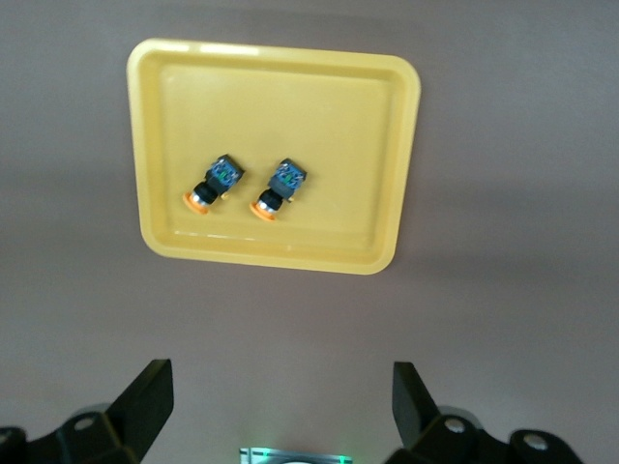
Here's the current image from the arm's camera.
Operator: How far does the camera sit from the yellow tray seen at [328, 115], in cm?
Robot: Approximately 45.4 cm
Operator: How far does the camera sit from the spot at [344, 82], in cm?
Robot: Approximately 44.1 cm
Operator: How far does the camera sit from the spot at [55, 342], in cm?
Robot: Approximately 59.7 cm
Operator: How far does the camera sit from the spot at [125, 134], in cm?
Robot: Approximately 47.8 cm
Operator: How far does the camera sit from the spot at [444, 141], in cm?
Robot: Approximately 45.5 cm
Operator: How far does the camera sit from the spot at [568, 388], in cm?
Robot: Approximately 56.2 cm
